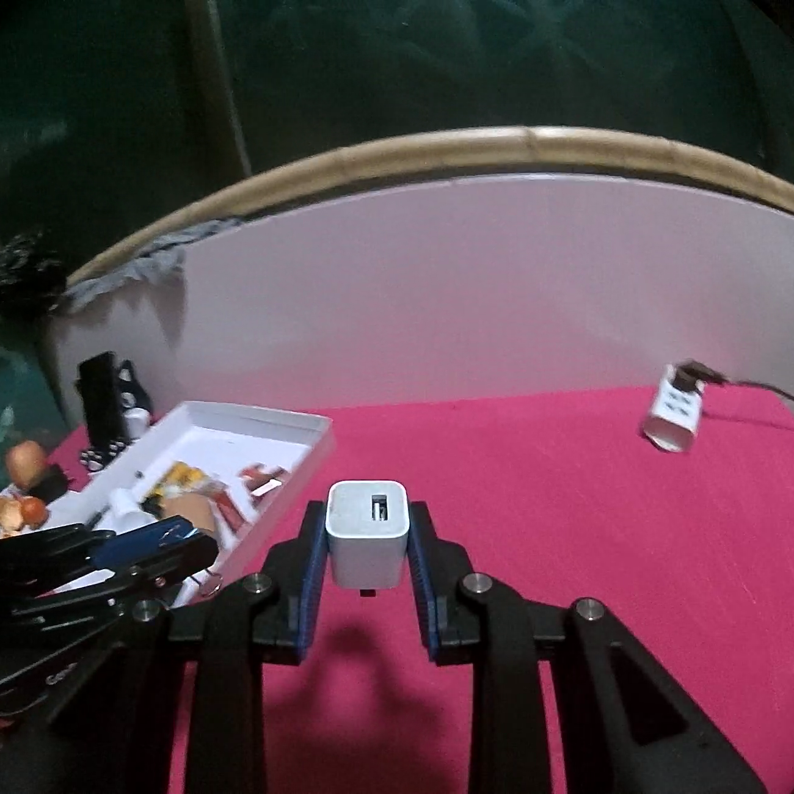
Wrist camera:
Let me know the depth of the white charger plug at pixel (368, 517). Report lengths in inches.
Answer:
4.4
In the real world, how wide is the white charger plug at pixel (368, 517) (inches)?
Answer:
0.9
